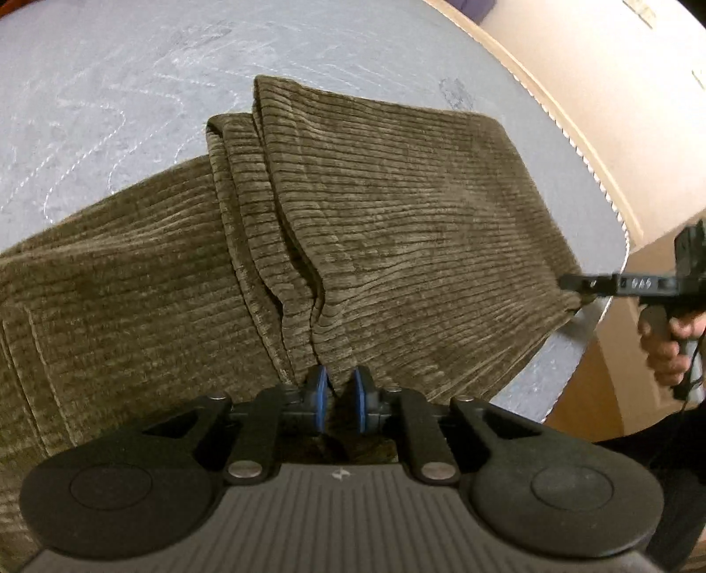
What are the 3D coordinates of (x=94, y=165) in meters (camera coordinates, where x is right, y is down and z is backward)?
(-0.161, -0.084, -0.153)

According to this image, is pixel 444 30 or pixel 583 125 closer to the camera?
pixel 444 30

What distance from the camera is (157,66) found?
20.6 centimetres

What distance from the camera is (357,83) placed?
0.31 metres

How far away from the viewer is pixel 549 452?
62mm

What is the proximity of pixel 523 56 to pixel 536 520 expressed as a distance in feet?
5.10

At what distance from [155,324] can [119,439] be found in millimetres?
78

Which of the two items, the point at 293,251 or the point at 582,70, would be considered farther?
the point at 582,70

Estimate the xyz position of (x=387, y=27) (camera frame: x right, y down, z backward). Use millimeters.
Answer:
(82, -510, -465)

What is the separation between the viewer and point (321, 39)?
1.098ft

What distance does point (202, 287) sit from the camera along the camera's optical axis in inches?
5.77

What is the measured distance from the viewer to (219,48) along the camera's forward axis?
0.25 meters

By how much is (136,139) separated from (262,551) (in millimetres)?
237

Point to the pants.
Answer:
(397, 229)

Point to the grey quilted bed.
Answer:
[88, 88]

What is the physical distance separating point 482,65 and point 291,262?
0.81m

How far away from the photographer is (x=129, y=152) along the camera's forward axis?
0.17 metres

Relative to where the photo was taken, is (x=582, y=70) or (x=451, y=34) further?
(x=582, y=70)

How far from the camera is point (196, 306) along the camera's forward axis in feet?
0.47
